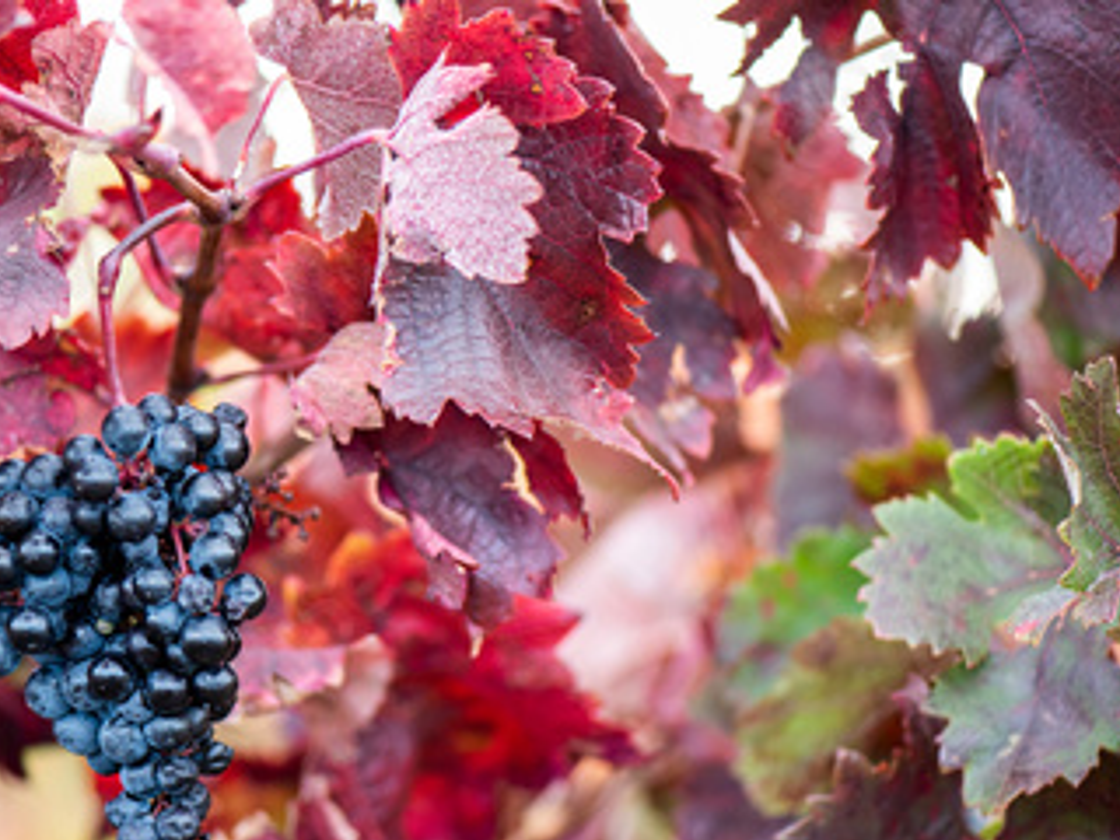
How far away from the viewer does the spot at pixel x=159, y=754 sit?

Roughly 0.541 m.

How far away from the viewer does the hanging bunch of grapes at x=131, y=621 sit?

Roughly 0.541 m.

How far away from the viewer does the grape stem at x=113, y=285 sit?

Roughly 0.564 m.

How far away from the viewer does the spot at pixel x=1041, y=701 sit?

Roughly 0.612 m.

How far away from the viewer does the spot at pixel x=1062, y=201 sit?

Roughly 0.602 m.

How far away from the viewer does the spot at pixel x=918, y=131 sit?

Roughly 0.626 m.

